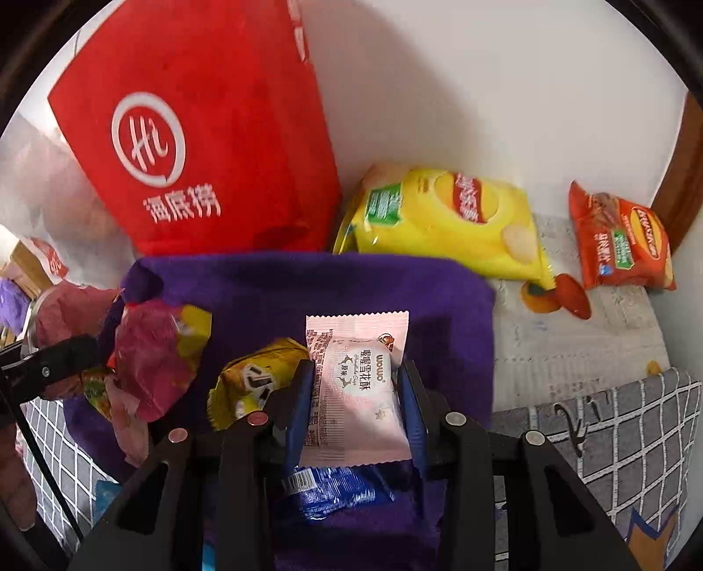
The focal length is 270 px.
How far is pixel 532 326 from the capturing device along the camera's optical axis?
186mm

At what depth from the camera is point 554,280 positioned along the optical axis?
0.689 feet

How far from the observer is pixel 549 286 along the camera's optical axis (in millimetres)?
192

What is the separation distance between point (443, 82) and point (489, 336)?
0.22m

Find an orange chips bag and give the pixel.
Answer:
[620,242]

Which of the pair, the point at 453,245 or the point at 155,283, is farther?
the point at 155,283

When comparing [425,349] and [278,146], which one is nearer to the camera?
[278,146]

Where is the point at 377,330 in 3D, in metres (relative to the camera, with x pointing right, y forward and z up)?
(0.010, 0.132, -0.015)

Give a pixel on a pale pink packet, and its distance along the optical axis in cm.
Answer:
(358, 387), 10.3 cm

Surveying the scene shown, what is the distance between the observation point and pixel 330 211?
0.23 metres

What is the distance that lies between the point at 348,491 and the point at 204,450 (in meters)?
0.09

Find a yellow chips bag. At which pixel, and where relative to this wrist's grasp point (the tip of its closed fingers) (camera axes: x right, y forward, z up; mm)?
(447,219), offset (71, 72, 100)

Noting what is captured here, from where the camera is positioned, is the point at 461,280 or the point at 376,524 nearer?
the point at 376,524

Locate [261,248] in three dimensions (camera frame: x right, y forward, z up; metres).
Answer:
(-0.078, 0.208, 0.041)

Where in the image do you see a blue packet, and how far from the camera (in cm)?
(333, 488), 11.9 cm

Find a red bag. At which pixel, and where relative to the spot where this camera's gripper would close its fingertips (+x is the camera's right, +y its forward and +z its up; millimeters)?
[197,153], offset (-107, 9, 133)

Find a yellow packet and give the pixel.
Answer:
(255, 382)

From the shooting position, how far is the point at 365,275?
0.20 metres

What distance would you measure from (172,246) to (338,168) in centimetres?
19.2

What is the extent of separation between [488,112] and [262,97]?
206 mm

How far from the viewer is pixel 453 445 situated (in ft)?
0.23

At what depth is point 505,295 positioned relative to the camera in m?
0.20

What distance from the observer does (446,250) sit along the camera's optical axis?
0.643ft
